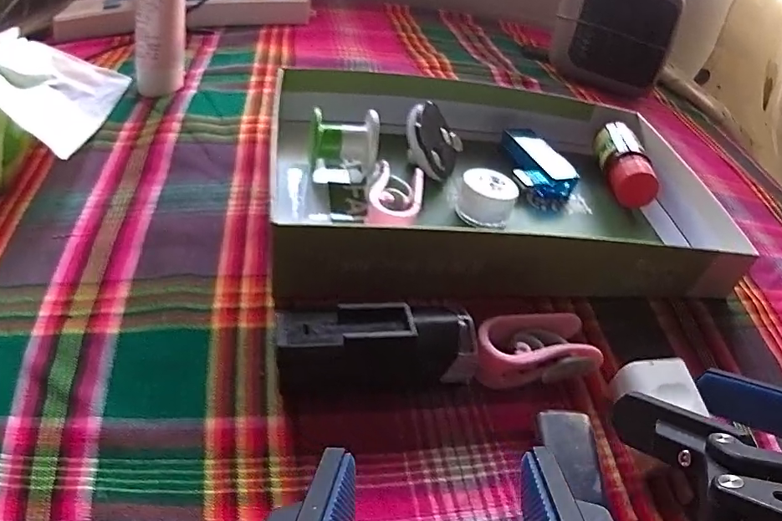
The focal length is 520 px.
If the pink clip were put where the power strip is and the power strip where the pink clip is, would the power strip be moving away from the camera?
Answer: no
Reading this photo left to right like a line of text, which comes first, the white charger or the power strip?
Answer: the power strip
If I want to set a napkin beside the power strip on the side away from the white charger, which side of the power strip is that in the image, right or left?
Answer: left
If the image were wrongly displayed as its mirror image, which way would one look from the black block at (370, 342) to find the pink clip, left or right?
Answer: left
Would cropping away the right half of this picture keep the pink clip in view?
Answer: no
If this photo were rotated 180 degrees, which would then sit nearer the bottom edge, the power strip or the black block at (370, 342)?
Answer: the power strip
